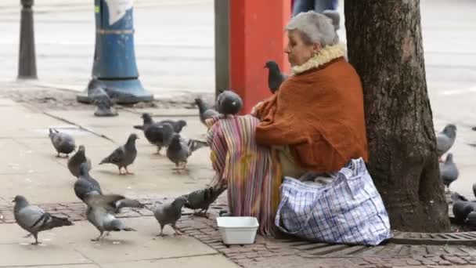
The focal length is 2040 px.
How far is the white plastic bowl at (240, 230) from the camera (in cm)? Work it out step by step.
Edges: (216, 225), (259, 225)
True size ≈ 26.3 cm
Size in the image = 259 − 216 = 43 px
Distance = focal length × true size ÷ size in the image = 2040 × 26.3 ÷ 43 = 1247.7 cm
